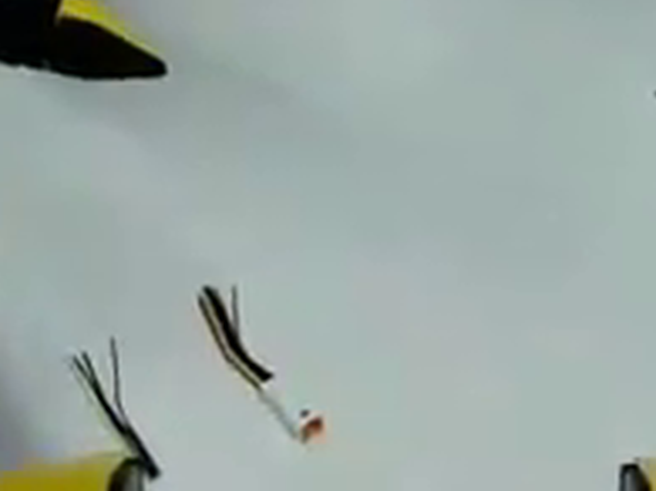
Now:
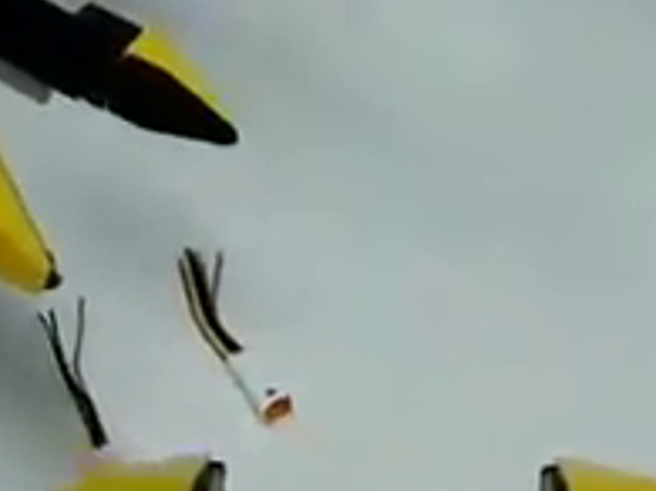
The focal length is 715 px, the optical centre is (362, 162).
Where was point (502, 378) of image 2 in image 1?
[503, 383]
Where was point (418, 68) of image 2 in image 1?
[393, 88]
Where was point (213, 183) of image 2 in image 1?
[216, 216]
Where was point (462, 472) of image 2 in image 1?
[478, 470]
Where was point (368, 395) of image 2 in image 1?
[388, 408]
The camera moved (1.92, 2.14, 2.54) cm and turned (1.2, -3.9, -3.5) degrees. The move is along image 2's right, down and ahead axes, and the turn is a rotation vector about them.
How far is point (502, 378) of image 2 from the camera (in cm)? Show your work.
Same point in image 1: (503, 383)
Lens distortion: too large to triangulate
Estimated depth: about 23.5 cm
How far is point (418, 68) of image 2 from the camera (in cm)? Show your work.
Same point in image 1: (393, 88)
Lens distortion: small
Corrected for the turn = (393, 88) rotated by (-1.2, 3.9, 3.5) degrees = (446, 106)
Parallax in y = 106 - 68 = 38 px
Pixels from centre = 106 - 162 = -56 px
Depth = (focal length * move down - pixels from centre * move ahead) / parallax = (715 * 2.14 - (-56) * 2.54) / 38 = (1530.1 - (-142.24)) / 38 = 1672.34 / 38 = 44.0 cm
